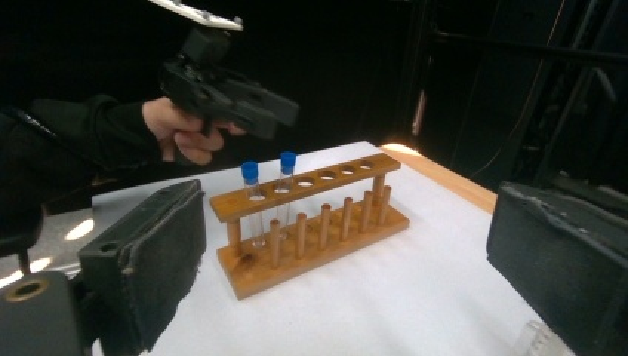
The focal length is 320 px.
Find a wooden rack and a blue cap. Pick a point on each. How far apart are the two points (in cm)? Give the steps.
Wooden rack: at (326, 236), depth ≈ 35.9 cm
Blue cap: at (289, 157), depth ≈ 32.8 cm
Difference in the image plane ≈ 9.4 cm
Depth difference = 35.9 − 32.8 = 3.1 cm
Distance = √(difference in the image plane² + depth difference²) = √(9.4² + 3.1²) = 9.9 cm
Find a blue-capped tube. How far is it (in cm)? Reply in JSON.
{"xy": [249, 166], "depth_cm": 31.2}
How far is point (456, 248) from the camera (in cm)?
40.3
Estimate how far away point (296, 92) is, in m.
1.33
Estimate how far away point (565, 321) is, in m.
0.07
